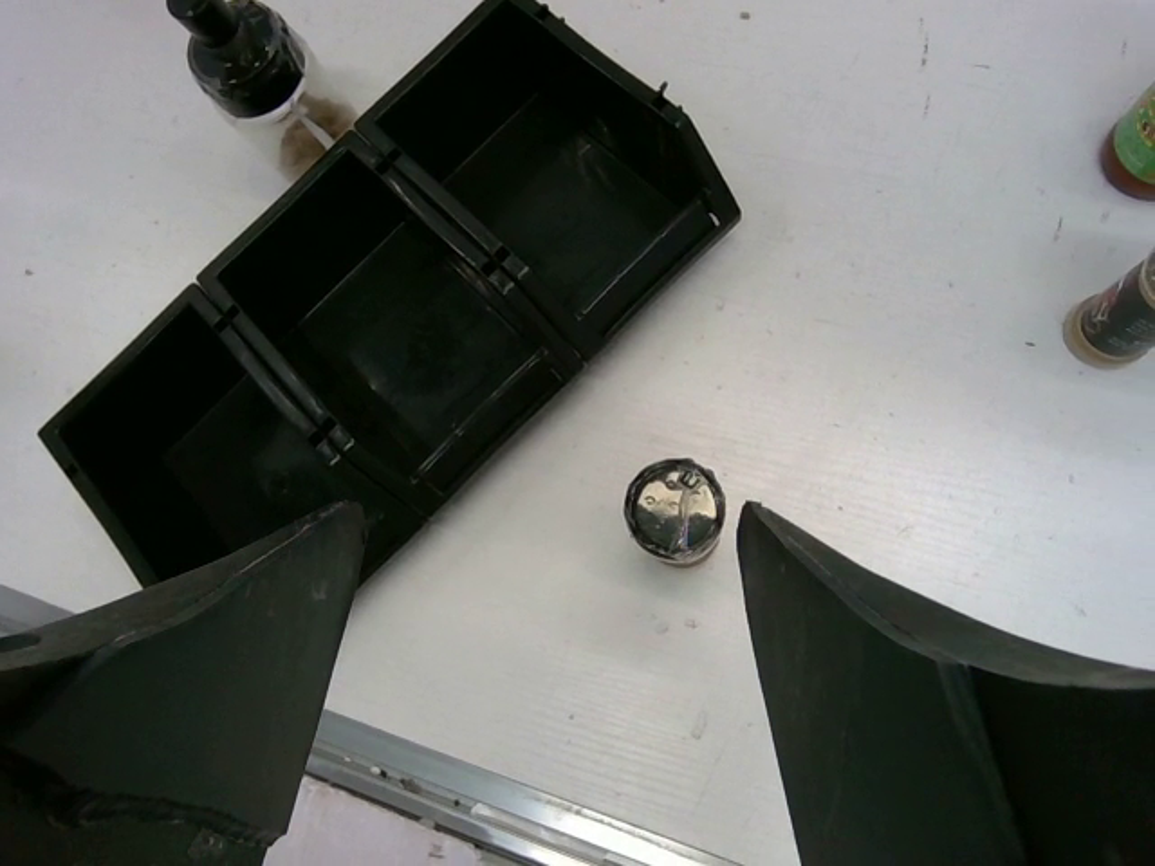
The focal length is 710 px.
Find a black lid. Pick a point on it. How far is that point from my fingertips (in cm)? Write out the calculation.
Where the fingertips would meet: pixel (548, 522), depth ~ 14.9 cm
Black lid: pixel (246, 58), depth ~ 36.9 cm
Forward = object depth - fingertip depth = 36.9 - 14.9 = 22.0 cm
Right of the fingertips ~ -16.9 cm
Down from the fingertips ~ -22.0 cm
Distance = sqrt(forward**2 + right**2 + down**2) = sqrt(22.0**2 + (-16.9)**2 + (-22.0)**2) = 35.4 cm
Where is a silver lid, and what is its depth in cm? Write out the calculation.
Pixel: (675, 500)
Opposite edges: (674, 460), (674, 563)
Size in the image = 563 - 460 = 103 px
True size ~ 4.2 cm
Distance = focal length * true size / size in the image = 710 * 4.2 / 103 = 29.0 cm
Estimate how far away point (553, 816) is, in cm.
37.1
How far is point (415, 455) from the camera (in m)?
0.422
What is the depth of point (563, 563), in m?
0.397
